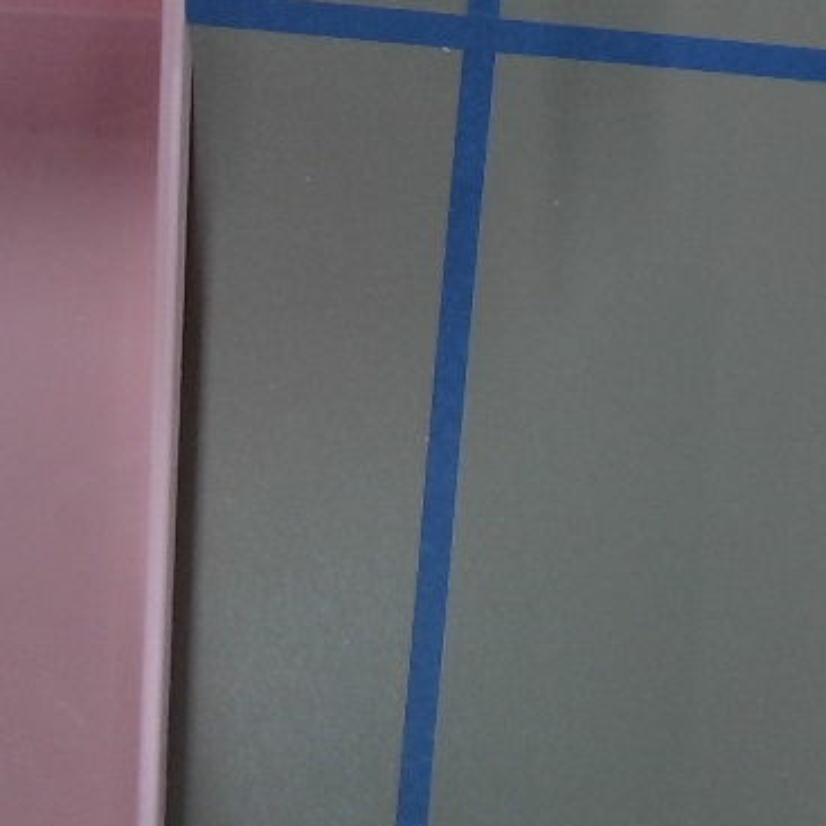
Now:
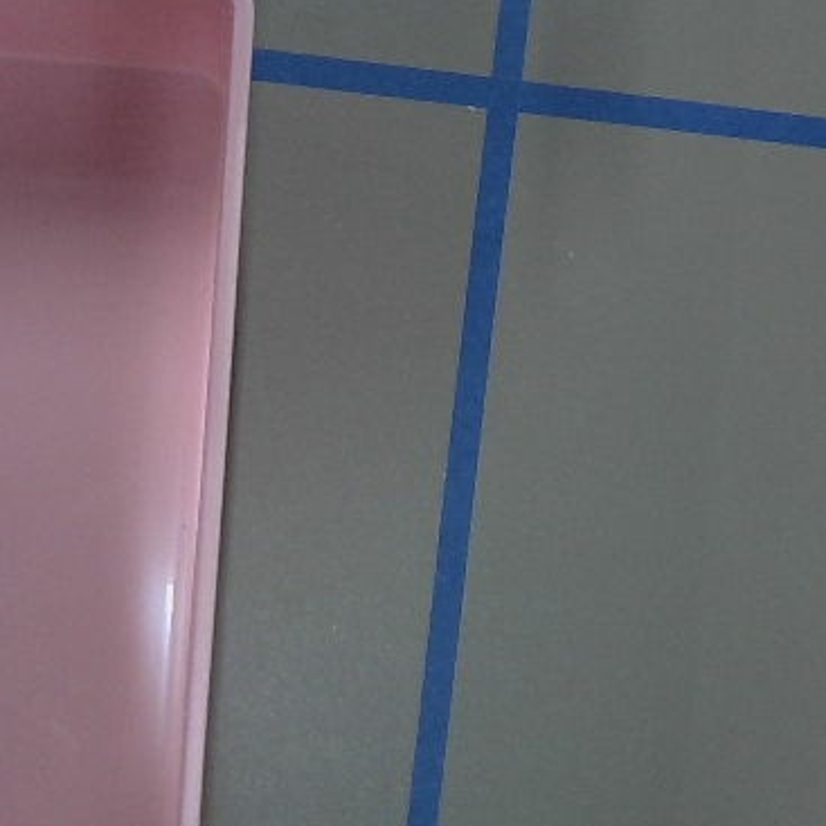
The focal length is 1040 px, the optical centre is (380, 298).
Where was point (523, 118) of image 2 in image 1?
[501, 58]
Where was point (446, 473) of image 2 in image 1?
[429, 437]
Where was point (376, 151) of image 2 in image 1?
[345, 99]
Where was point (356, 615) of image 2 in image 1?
[338, 587]
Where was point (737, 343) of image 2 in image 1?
[734, 293]
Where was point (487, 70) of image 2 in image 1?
[461, 8]
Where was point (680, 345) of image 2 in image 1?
[674, 297]
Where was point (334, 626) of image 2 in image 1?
[315, 599]
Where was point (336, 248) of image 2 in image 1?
[305, 203]
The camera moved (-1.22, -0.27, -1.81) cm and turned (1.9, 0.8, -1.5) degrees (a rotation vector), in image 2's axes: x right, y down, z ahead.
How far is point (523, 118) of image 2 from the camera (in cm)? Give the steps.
Match in image 1: (501, 58)
Lens distortion: small
Without the rotation = (501, 58) rotated by (-1.9, -0.8, 1.5) degrees = (491, 97)
Shift in x = 491 - 523 = -32 px
Pixels from centre = 491 - 380 = 111 px
Depth = (focal length * move right - pixels from centre * move ahead) / shift = (1040 * (-1.22) - 111 * (-1.81)) / (-32) = (-1268.8 - (-200.91)) / (-32) = -1067.89 / (-32) = 33.4 cm
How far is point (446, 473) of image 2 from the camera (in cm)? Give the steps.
Match in image 1: (429, 437)
Lens distortion: small
Without the rotation = (429, 437) rotated by (-1.9, -0.8, 1.5) degrees = (411, 473)
Shift in x = 411 - 446 = -35 px
Pixels from centre = 411 - 380 = 31 px
Depth = (focal length * move right - pixels from centre * move ahead) / shift = (1040 * (-1.22) - 31 * (-1.81)) / (-35) = (-1268.8 - (-56.11)) / (-35) = -1212.69 / (-35) = 34.6 cm
